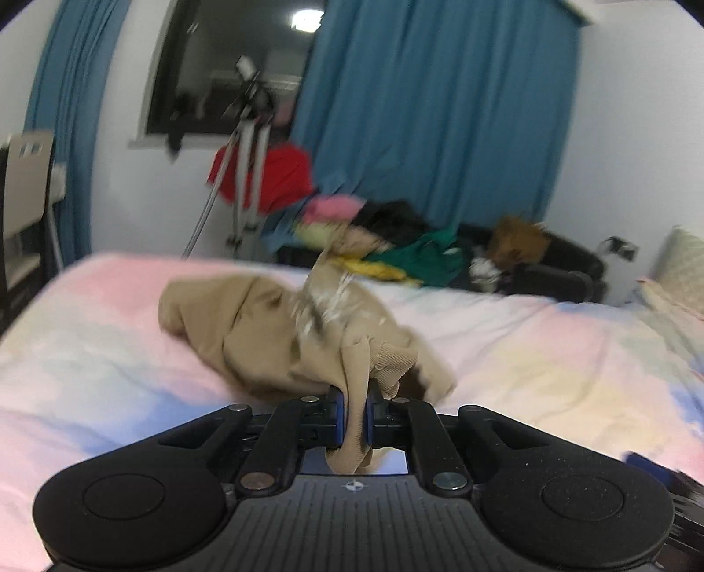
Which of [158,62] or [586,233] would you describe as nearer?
[158,62]

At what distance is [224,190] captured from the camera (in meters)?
1.10

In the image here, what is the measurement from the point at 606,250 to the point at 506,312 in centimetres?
127.6

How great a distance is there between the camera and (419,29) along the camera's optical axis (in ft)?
3.71

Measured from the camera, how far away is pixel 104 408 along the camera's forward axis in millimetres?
227

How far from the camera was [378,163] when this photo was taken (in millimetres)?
1462

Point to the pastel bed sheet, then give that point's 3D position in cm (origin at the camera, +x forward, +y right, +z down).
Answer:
(549,352), at (52.5, 35.7, 8.1)

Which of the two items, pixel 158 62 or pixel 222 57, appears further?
pixel 222 57

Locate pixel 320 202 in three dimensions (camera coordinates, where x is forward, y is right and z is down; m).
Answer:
(1.272, -0.142, -0.424)

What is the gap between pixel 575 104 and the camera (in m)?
1.40

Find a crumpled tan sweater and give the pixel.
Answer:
[281, 334]

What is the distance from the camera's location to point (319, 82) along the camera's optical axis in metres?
1.17

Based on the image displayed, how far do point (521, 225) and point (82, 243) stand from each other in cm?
225.5

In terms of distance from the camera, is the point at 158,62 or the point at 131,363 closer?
the point at 131,363

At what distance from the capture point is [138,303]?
36.9 centimetres

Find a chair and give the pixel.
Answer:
[26,188]

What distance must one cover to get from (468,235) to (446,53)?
1000 mm

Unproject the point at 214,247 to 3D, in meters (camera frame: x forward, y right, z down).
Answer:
(1.445, -0.673, -0.288)

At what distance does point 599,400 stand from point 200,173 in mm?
1626

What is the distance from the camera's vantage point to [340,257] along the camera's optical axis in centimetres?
117.4
